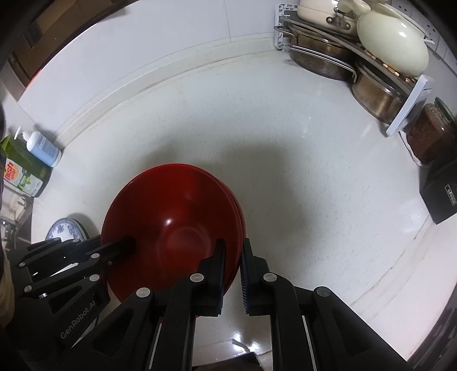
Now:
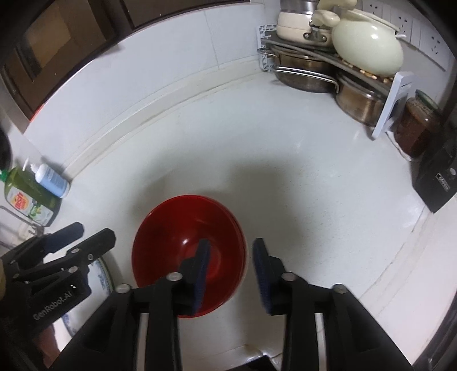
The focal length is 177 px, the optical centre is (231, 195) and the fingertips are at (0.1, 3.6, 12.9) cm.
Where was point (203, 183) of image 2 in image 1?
[200, 156]
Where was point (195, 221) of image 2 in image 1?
[184, 198]
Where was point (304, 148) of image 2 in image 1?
[314, 134]
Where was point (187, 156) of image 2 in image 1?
[185, 127]
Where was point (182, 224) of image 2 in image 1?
[168, 199]
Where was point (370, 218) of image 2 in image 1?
[376, 218]
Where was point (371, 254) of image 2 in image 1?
[373, 256]
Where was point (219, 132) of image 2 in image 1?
[224, 105]
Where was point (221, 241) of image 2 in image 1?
[213, 226]
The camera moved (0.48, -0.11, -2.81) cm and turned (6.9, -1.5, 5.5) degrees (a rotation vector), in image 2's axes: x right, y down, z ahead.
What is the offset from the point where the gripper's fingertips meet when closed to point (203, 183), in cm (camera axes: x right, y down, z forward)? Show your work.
In image 1: (200, 156)
Lens distortion: small
With the camera's turn undone = (200, 156) rotated by (-6.9, 1.5, -5.5) degrees = (203, 181)
Parallax in y = 181 - 183 = -2 px, too small to triangulate
Depth by eye ≈ 28.6 cm
Right of the camera = (x - centre x) × depth / focal length = (203 - 231) × 28.6 / 177 = -4.5 cm
Down from the camera = (y - centre y) × depth / focal length = (183 - 195) × 28.6 / 177 = -1.9 cm
Offset = (right, down, depth) - fingertips = (-4.5, -1.9, 28.6) - (0.1, 3.6, 12.9) = (-4.6, -5.5, 15.7) cm
Between the fingers? no
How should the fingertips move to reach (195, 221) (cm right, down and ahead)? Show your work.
In image 1: (184, 198)
Lens distortion: small
With the camera's turn undone = (184, 198) rotated by (-6.9, 1.5, -5.5) degrees = (190, 224)
Parallax in x = 190 - 195 = -5 px, too small to triangulate
Depth by eye ≈ 19.7 cm
Right of the camera = (x - centre x) × depth / focal length = (195 - 231) × 19.7 / 177 = -4.0 cm
Down from the camera = (y - centre y) × depth / focal length = (221 - 195) × 19.7 / 177 = 2.9 cm
Offset = (right, down, depth) - fingertips = (-4.0, 2.9, 19.7) - (0.1, 3.6, 12.9) = (-4.1, -0.7, 6.8) cm
Between the fingers? no
